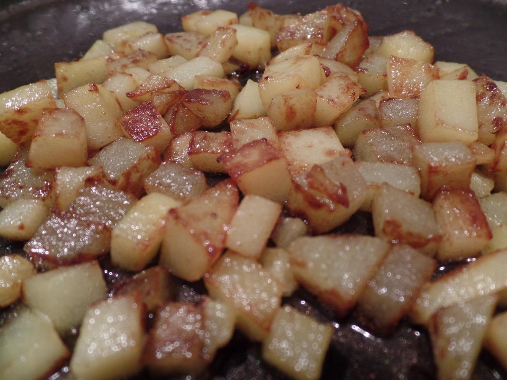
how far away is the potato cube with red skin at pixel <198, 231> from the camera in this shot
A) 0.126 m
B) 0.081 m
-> A)
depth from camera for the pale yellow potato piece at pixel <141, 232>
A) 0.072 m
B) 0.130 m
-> B)
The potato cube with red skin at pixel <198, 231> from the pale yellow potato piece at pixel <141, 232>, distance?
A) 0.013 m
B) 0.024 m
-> A)
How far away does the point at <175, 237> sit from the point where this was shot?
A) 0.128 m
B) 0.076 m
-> A)
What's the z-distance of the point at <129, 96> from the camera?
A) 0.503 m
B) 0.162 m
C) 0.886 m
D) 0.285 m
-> B)
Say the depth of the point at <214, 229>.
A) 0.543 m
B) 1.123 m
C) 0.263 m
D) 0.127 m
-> D)
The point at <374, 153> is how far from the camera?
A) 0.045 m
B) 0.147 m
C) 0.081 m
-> B)
